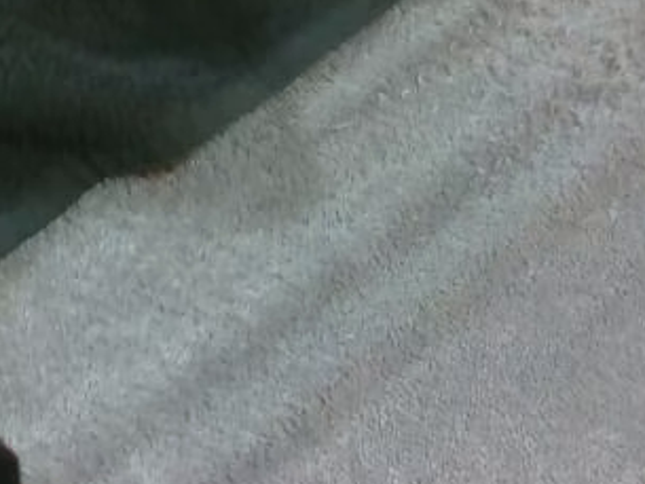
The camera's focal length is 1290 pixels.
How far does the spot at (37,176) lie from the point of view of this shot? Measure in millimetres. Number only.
375

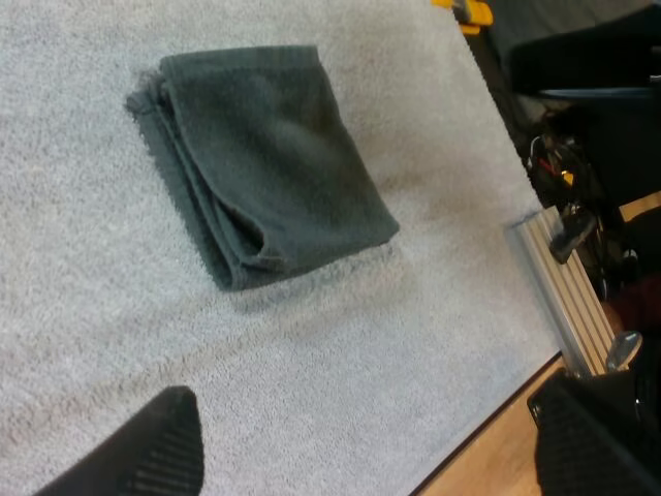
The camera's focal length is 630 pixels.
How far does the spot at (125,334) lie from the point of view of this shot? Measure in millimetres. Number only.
315

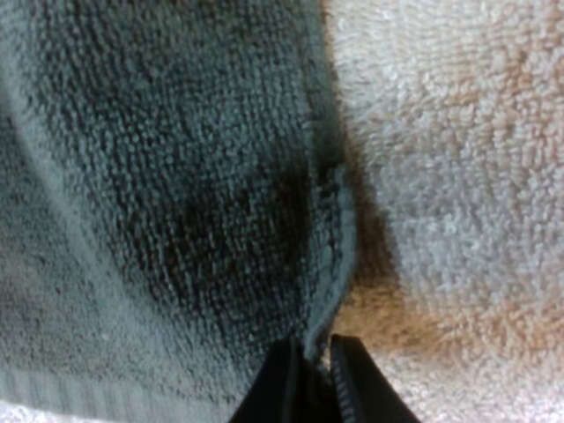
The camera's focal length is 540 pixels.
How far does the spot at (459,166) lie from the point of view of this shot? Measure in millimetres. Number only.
116

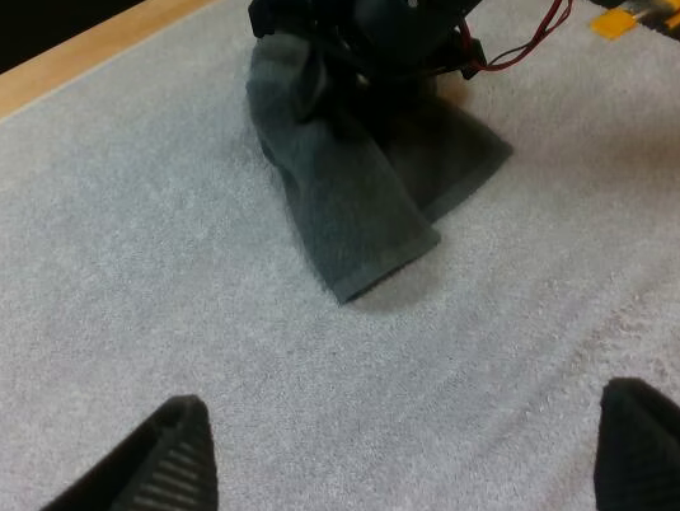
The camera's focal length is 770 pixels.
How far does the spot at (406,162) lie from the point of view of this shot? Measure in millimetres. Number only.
558

